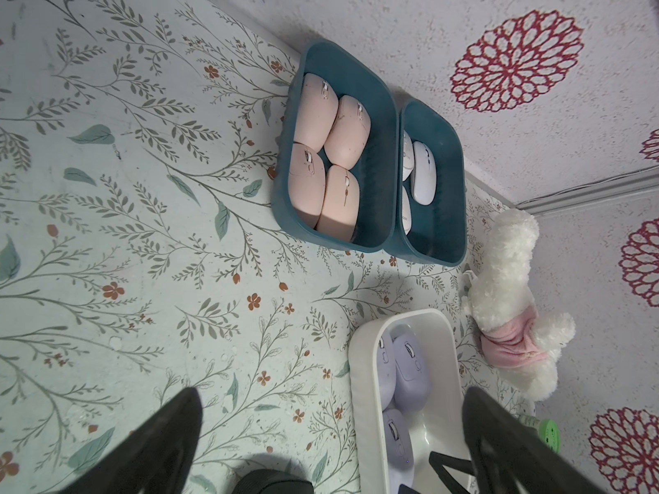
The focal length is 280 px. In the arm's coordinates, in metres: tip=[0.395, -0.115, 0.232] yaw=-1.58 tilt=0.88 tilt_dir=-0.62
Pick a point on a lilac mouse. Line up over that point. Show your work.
Lilac mouse: pixel (414, 385)
Spot straight below the gripper: (208, 342)
Offset right in the image ≈ 0.269 m
Offset up in the image ≈ -0.070 m
Image right, in the arm's axes = (cos(yaw), sin(yaw)) = (cos(-1.58), sin(-1.58)) = (-0.009, -1.000)
Image up, in the arm's axes = (-sin(yaw), cos(yaw)) = (1.000, -0.009)
Move = offset right * image right + offset up * image up = 0.269 * (-0.009, -1.000) + (-0.070) * (1.000, -0.009) = (-0.072, -0.268) m
Target = tip + move = (0.395, -0.115) + (-0.072, -0.268) = (0.323, -0.383) m
Distance to move = sqrt((-0.072)^2 + (-0.268)^2) = 0.278 m
Lined up before the move (within 0.02 m)? 0.278 >= 0.02, so no
